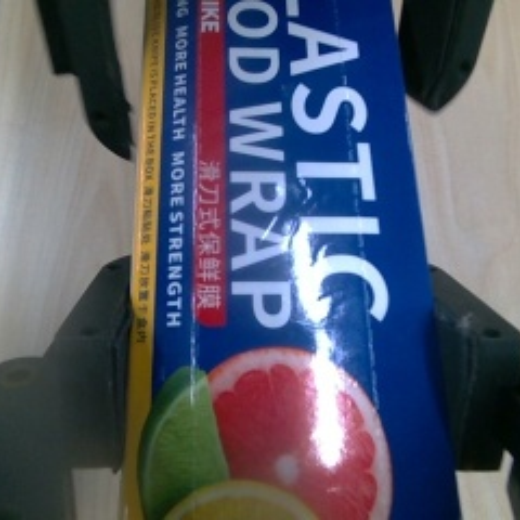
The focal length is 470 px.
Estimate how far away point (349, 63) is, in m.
0.078
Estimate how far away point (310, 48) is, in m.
0.079
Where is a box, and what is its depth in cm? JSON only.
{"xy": [287, 417], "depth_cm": 6.2}
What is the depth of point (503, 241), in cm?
20.6
